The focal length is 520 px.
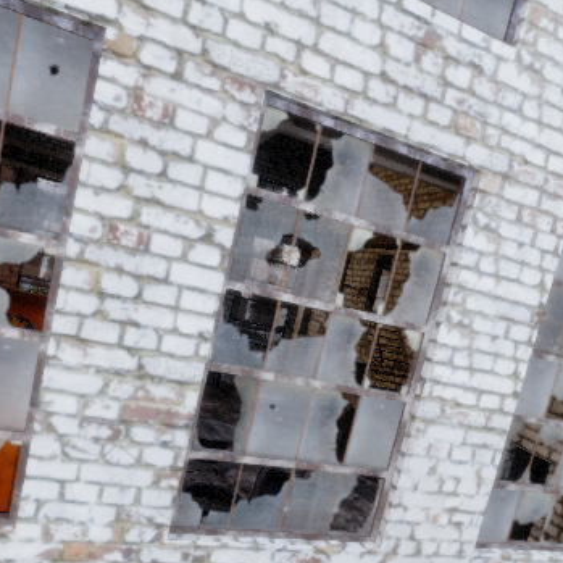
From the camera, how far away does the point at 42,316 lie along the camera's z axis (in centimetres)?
1796

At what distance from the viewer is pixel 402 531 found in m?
6.69

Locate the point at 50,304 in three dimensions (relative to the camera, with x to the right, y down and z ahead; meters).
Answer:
(-2.35, 0.27, 5.36)

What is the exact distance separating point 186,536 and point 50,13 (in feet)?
18.5

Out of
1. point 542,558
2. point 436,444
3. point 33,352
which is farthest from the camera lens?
point 33,352

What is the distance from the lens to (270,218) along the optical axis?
78.1ft

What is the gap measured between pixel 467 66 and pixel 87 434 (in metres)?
6.06

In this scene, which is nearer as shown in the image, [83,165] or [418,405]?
[83,165]

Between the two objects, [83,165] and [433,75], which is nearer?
[83,165]

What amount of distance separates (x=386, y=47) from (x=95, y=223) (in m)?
3.73

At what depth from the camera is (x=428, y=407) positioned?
21.9ft

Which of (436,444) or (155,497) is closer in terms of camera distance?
(155,497)

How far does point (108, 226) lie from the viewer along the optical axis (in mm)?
5350

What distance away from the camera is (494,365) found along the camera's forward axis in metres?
6.94

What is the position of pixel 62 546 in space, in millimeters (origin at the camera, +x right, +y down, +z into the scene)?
(-2396, 2903, 5361)

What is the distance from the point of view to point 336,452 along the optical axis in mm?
15010

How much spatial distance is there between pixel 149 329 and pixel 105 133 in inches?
77.8

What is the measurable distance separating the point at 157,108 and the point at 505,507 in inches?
451

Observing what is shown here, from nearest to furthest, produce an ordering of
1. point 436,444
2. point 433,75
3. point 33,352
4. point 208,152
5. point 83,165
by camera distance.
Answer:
point 83,165 < point 208,152 < point 433,75 < point 436,444 < point 33,352

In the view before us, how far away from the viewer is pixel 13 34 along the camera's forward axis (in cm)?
604

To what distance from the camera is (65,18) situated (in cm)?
529

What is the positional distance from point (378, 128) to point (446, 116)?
918 mm

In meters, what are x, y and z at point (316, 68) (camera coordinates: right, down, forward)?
(0.39, -2.24, 5.91)
